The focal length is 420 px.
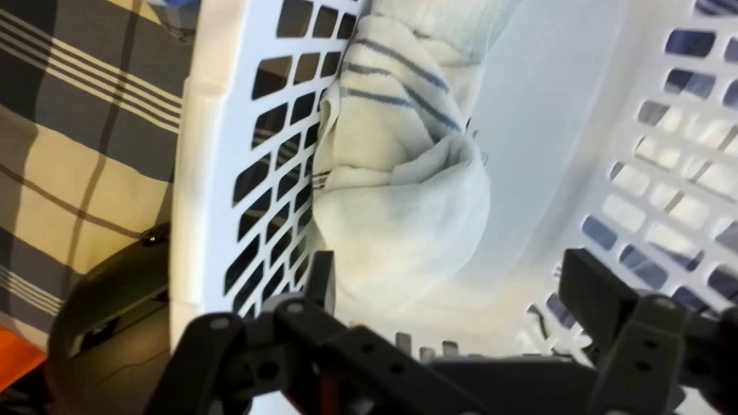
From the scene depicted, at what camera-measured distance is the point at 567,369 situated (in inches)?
3.71

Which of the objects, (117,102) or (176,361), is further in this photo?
(117,102)

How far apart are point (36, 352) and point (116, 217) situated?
0.969 feet

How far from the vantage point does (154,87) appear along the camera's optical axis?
444mm

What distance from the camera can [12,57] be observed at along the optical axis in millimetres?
447

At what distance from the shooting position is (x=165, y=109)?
17.79 inches

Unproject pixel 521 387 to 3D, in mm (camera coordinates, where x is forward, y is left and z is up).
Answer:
(89, -31, -37)

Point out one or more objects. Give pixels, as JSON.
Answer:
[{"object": "crumpled white cloth", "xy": [403, 225]}]

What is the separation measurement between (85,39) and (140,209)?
0.616 ft

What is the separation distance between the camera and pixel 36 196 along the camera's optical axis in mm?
507

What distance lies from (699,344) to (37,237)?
0.66 m

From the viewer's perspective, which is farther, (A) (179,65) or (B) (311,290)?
(A) (179,65)

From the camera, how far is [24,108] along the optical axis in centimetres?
46.7

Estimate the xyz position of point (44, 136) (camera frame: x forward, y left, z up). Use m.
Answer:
(0.476, 0.368, 0.082)

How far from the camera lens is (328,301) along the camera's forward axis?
134 millimetres

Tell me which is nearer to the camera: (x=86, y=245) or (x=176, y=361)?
(x=176, y=361)

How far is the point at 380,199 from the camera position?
29.2 centimetres

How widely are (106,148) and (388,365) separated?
0.50 metres
